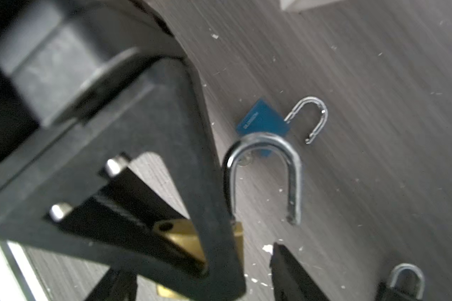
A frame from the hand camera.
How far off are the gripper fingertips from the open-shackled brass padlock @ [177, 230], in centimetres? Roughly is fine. Approx. 2 centimetres
